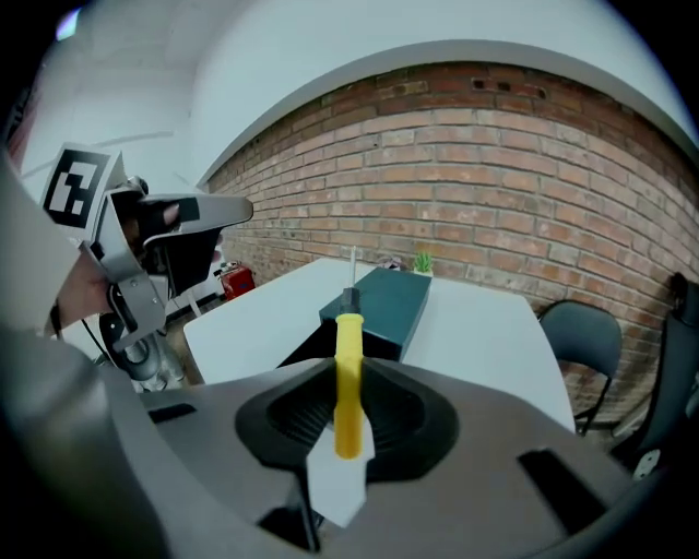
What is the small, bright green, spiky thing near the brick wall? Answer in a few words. A small plant
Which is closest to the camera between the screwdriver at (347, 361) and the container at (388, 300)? The screwdriver
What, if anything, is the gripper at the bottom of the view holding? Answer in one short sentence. It is holding a screwdriver with a yellow handle.
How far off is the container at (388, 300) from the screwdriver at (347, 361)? About 0.201 m
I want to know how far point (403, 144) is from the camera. About 0.410 m
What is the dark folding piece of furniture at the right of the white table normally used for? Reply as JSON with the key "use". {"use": "sitting on"}
